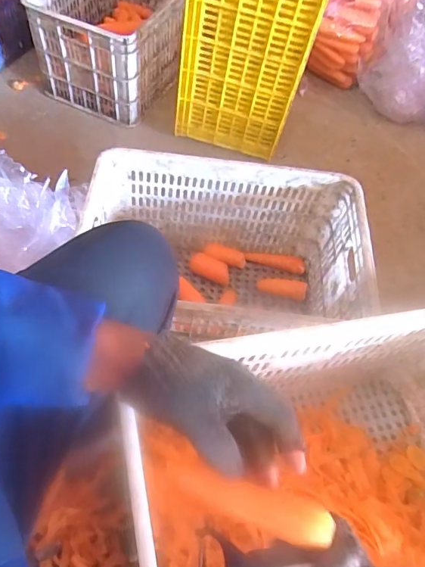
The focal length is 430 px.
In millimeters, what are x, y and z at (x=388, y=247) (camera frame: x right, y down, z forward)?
(474, -90, 1250)

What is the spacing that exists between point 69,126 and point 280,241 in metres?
0.738

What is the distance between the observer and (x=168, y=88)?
1.402 metres

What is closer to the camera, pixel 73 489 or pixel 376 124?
pixel 73 489

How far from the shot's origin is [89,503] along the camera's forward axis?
2.447ft

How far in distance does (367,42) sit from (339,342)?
41.75 inches

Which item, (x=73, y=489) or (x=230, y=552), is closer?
(x=230, y=552)

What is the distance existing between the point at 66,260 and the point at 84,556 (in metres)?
0.547

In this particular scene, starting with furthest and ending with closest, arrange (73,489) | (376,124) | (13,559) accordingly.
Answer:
(376,124)
(73,489)
(13,559)

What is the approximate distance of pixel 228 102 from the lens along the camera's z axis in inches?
46.79

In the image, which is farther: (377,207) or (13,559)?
(377,207)

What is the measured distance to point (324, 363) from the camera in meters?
0.777

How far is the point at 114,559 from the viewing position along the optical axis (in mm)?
696

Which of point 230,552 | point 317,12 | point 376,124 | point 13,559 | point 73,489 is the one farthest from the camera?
point 376,124

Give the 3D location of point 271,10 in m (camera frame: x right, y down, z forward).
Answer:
(0.119, -0.582, 0.990)

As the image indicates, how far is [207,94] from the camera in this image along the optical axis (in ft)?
3.889

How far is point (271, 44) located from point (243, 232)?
43.5cm

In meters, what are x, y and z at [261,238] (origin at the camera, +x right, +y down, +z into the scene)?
(0.110, -0.102, 1.065)

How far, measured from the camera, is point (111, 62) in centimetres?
117.2

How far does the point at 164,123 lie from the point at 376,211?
0.715 meters

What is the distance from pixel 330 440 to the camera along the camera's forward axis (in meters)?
0.857

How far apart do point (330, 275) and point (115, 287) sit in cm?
59.3

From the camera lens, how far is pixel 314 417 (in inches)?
35.56
